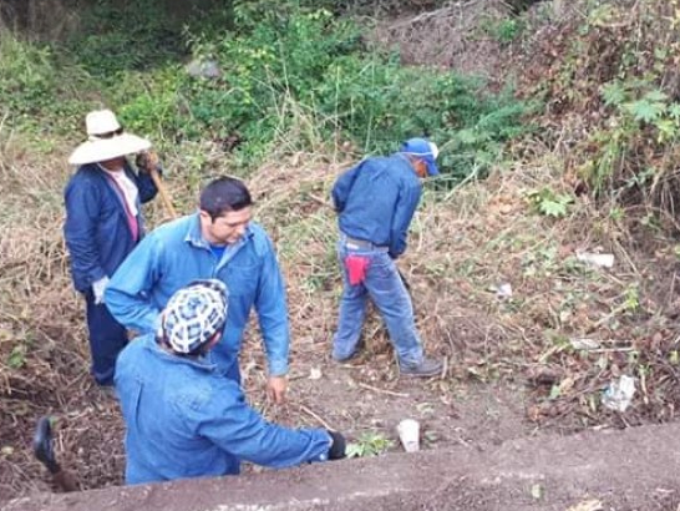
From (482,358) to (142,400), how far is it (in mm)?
2654

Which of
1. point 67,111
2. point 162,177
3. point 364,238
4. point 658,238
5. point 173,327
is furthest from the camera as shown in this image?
point 67,111

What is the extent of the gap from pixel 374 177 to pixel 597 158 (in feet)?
7.50

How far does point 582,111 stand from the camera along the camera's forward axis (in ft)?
21.1

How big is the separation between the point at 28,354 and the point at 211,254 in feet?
6.37

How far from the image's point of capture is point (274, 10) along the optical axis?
28.1ft

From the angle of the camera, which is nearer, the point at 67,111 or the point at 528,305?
the point at 528,305

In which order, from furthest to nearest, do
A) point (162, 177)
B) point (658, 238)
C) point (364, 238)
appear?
point (162, 177) → point (658, 238) → point (364, 238)

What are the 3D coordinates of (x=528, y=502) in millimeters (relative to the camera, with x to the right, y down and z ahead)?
(640, 836, 2768)

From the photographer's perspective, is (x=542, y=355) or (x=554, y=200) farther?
(x=554, y=200)

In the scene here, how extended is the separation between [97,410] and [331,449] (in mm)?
1914

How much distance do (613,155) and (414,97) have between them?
203 centimetres

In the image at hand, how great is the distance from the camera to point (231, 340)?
134 inches

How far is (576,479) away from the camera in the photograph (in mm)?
2842

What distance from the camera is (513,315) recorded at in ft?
17.0

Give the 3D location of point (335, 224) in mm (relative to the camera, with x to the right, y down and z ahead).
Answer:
(-30, -226, 6026)

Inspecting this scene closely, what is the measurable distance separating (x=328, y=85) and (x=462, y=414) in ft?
11.9

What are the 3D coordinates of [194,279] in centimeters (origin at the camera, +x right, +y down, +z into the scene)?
(-57, 9, 327)

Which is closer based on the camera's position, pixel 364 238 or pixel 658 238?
pixel 364 238

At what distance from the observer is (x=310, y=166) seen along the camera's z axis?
6.68 meters

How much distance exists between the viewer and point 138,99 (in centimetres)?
794

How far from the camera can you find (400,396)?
484 centimetres

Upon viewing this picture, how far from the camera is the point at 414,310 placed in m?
5.18
